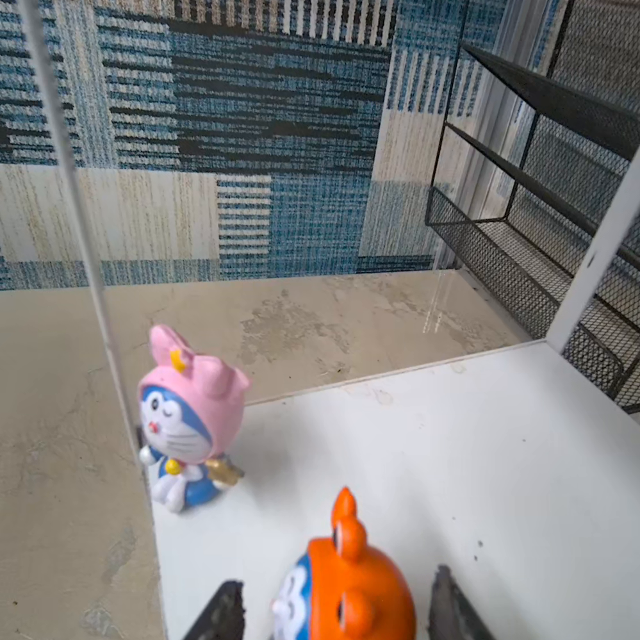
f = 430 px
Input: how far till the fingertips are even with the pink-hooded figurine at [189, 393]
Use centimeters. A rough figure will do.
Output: 3 centimeters.
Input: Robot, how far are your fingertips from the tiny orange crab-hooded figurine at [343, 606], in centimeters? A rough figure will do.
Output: 2 centimeters.
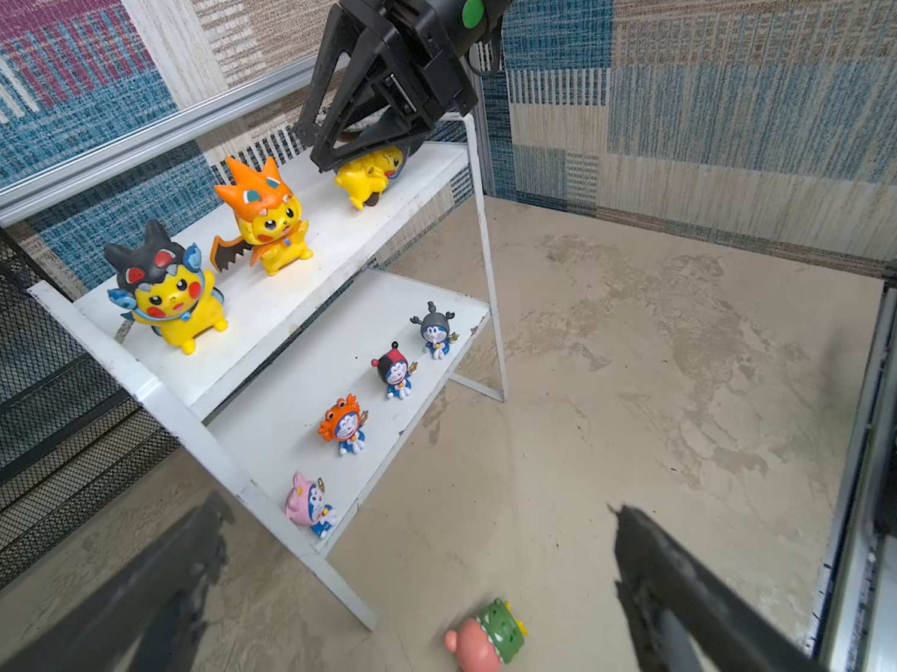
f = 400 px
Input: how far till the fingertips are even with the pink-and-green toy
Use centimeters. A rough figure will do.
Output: 12 centimeters.
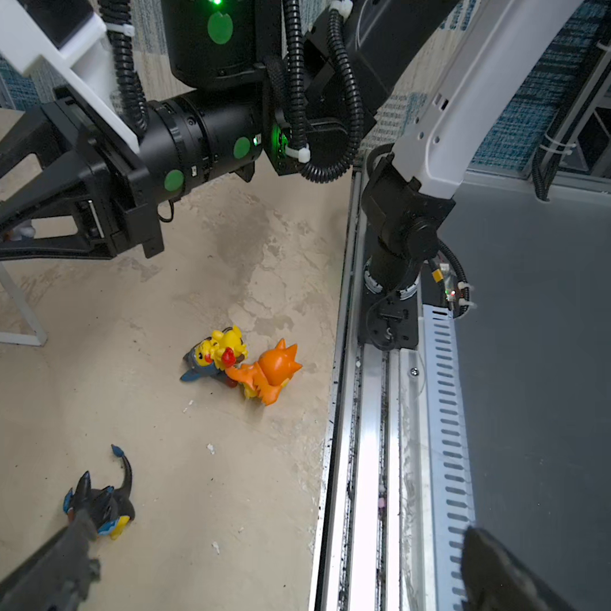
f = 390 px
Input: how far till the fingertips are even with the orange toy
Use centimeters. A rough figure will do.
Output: 26 centimeters.
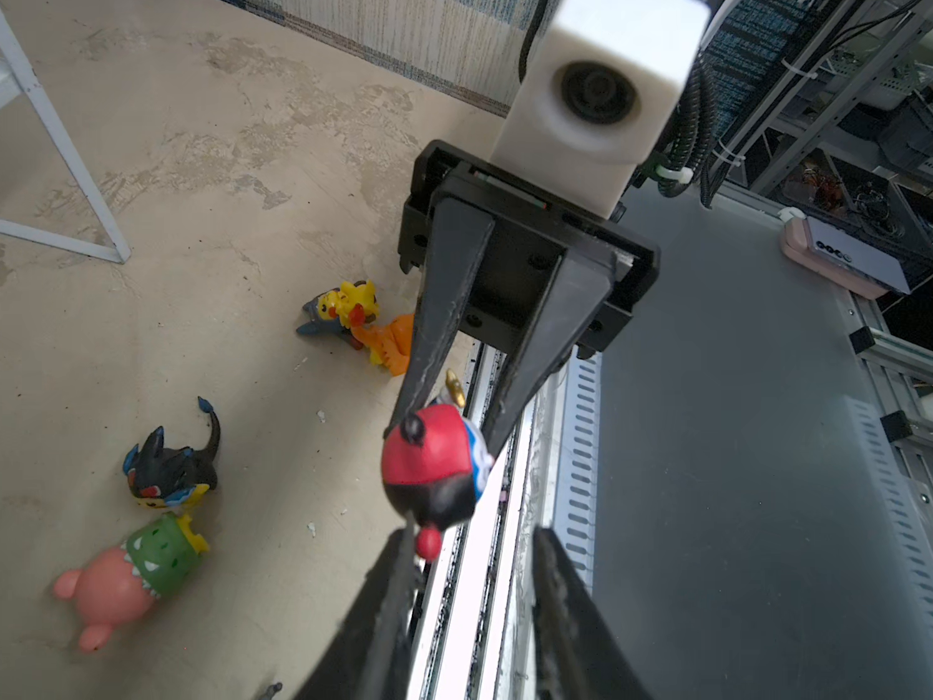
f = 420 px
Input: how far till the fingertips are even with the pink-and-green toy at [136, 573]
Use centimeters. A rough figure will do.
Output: 9 centimeters.
